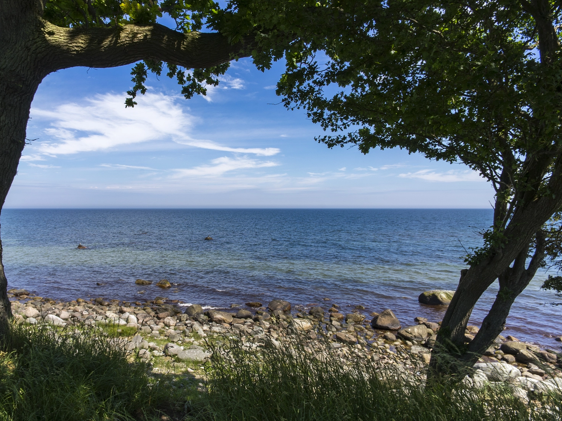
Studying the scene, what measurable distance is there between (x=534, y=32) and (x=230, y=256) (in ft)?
83.1

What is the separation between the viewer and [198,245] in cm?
3613

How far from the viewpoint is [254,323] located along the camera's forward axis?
1241cm

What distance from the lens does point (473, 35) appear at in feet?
15.3

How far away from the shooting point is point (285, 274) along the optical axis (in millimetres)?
22048

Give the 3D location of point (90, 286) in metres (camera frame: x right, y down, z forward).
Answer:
(-10.34, 4.12, 17.26)

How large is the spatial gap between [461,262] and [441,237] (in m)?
20.7

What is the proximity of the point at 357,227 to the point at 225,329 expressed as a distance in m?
57.6

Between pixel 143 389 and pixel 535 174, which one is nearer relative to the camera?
pixel 143 389

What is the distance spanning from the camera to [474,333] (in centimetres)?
1339

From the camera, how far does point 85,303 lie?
1408 centimetres

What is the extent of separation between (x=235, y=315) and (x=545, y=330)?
11939mm

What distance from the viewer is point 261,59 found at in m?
4.59

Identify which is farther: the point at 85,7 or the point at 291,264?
the point at 291,264

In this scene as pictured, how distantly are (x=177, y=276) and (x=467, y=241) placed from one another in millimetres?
44145

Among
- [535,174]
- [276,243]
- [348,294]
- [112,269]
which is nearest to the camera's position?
[535,174]

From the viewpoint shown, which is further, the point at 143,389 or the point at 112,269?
the point at 112,269

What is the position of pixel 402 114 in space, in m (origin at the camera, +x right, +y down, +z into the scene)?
(1.45, -1.17, 4.41)

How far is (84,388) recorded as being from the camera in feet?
11.0

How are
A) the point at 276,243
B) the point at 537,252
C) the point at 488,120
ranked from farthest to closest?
the point at 276,243 > the point at 537,252 > the point at 488,120

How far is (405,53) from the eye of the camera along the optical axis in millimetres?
4284

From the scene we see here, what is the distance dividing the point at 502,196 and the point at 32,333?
6.88 metres

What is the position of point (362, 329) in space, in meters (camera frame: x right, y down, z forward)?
(2.87, 4.37, 12.90)
